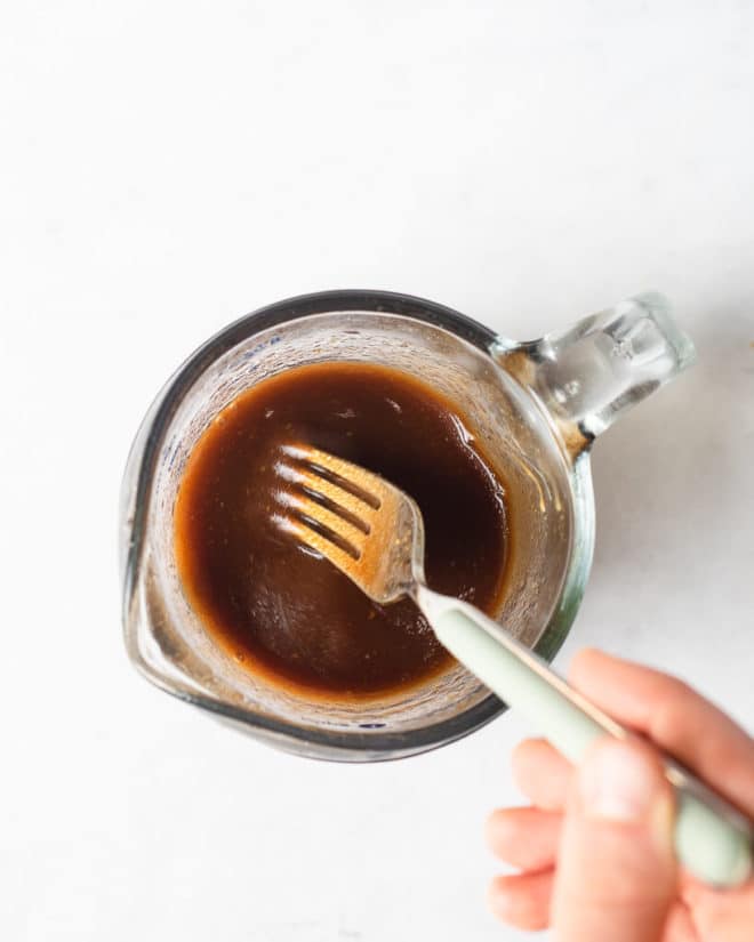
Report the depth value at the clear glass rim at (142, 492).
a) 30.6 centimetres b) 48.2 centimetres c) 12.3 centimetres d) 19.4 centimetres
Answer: a) 30.6 centimetres
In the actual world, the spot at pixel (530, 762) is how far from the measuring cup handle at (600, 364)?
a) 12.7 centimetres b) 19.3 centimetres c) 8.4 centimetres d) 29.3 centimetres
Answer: c) 8.4 centimetres
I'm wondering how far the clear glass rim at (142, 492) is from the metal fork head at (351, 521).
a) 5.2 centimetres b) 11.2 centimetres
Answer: a) 5.2 centimetres
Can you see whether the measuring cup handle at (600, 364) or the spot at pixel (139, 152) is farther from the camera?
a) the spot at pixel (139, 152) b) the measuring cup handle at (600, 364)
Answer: a) the spot at pixel (139, 152)
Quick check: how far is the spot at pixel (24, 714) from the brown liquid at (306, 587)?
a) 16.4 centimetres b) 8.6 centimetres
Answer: b) 8.6 centimetres
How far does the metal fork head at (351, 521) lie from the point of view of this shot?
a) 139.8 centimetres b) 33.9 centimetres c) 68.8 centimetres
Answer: b) 33.9 centimetres
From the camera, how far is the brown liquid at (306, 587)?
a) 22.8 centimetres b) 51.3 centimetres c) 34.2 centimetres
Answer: c) 34.2 centimetres
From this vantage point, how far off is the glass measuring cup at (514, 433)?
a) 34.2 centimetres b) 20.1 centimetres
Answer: a) 34.2 centimetres
